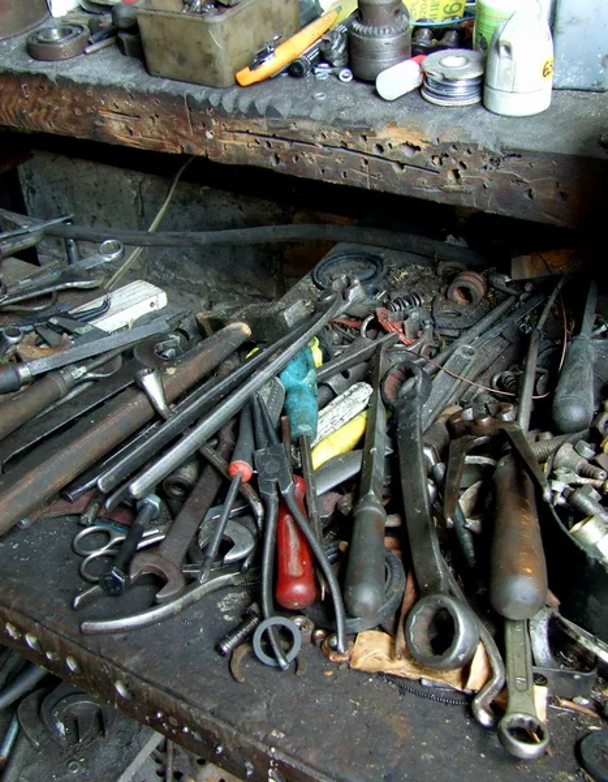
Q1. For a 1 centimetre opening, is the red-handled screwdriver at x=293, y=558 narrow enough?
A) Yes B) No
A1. B

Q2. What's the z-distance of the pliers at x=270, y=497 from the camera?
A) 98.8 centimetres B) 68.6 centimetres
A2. A

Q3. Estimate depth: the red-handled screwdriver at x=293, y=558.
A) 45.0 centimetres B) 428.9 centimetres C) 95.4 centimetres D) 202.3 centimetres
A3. C

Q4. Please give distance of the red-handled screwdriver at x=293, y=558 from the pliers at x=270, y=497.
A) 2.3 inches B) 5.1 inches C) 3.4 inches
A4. A

